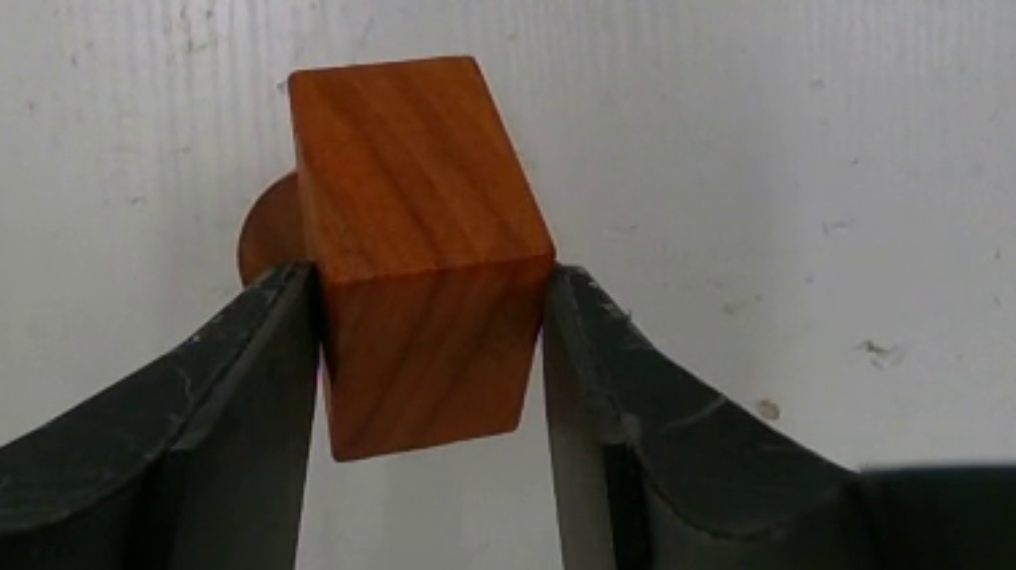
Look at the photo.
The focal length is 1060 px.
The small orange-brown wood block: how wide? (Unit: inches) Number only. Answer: 1.2
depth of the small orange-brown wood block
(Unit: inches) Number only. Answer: 5.2
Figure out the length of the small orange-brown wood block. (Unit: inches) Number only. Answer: 2.2
